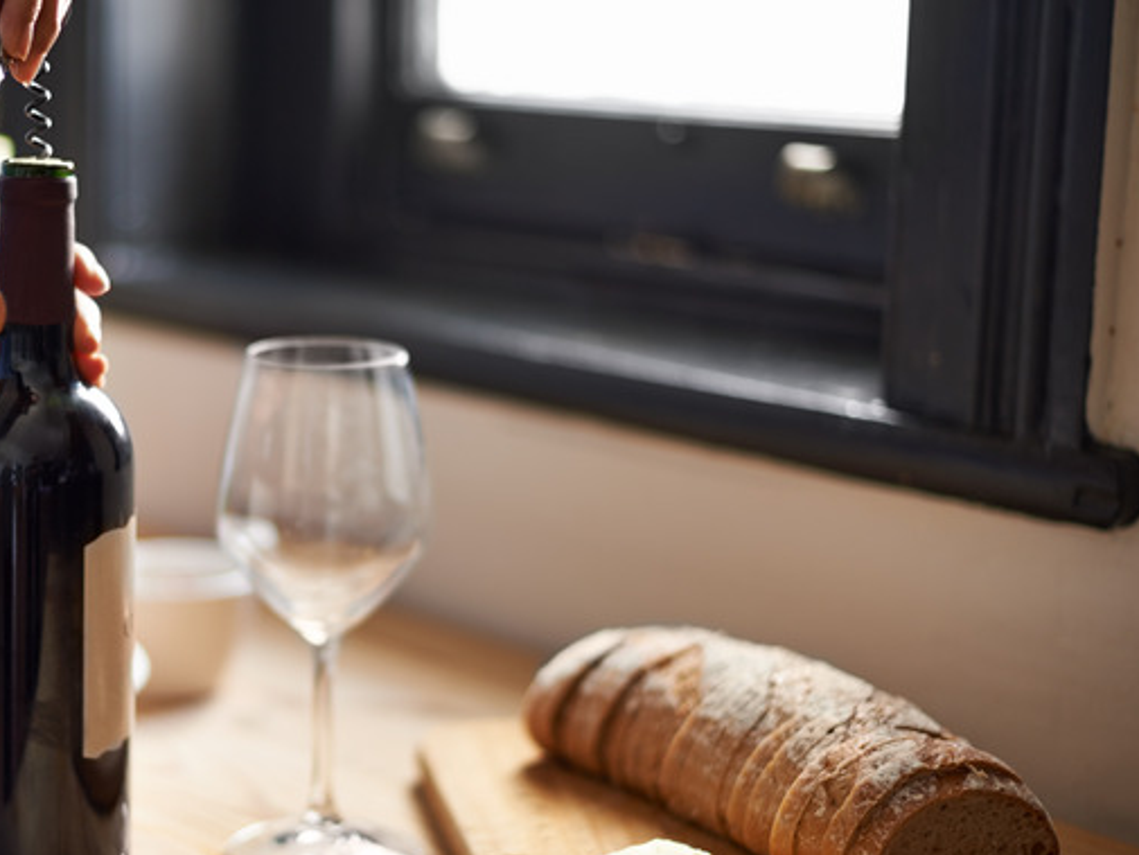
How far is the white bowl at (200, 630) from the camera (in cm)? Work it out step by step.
Endpoints: (192, 538), (192, 700)
Physical size ≈ 11.2 cm
Size in the image = 700 - 538 = 162 px
Focal length ≈ 1840 px
Distance from the camera = focal length × physical size / size in the image = 1840 × 11.2 / 162 = 127.2 cm
